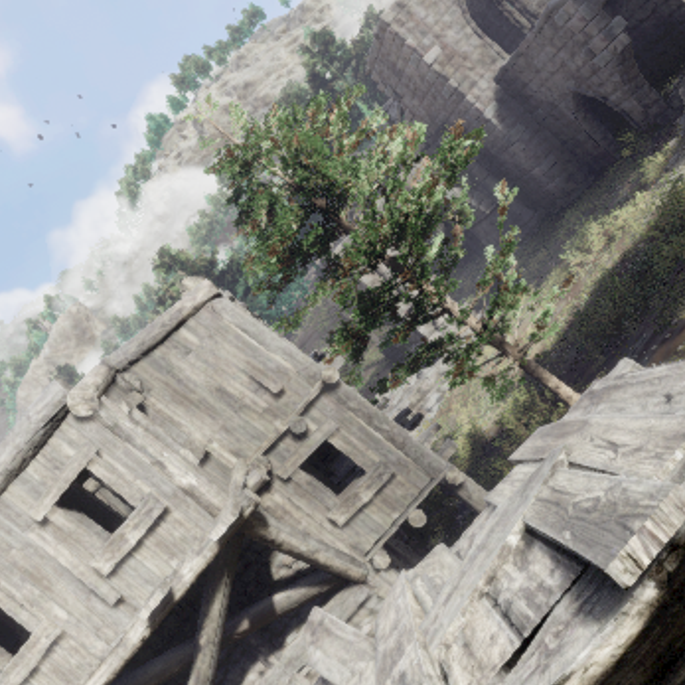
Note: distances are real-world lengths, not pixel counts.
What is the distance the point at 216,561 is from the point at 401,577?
3.92m

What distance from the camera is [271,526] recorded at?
30.3 ft

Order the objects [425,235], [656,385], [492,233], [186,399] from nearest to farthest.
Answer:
[656,385] < [186,399] < [425,235] < [492,233]

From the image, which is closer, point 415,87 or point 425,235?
point 425,235

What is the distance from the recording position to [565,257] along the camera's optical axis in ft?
66.4

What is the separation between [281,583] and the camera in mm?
10906

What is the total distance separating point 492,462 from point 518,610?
43.7ft

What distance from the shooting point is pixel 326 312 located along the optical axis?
5452 cm

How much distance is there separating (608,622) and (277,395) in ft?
28.3

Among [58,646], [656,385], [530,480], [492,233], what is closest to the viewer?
[656,385]

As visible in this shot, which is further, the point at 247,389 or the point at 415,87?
the point at 415,87

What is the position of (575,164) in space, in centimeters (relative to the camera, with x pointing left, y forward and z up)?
(-861, 2460, 653)

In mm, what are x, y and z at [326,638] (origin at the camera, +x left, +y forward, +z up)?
(160, 5767, -2805)

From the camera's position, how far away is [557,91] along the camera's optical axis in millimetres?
22267

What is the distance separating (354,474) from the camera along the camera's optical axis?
53.2 ft

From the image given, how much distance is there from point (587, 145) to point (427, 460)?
16.8 metres

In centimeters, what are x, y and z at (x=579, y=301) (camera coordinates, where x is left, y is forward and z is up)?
(-668, 1845, 111)

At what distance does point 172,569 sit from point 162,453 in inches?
66.0

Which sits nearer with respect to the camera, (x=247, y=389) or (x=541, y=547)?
(x=541, y=547)

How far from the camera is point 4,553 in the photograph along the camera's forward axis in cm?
857

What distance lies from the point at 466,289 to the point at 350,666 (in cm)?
2738

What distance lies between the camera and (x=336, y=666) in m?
5.40

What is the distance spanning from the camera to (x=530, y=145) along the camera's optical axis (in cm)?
2445
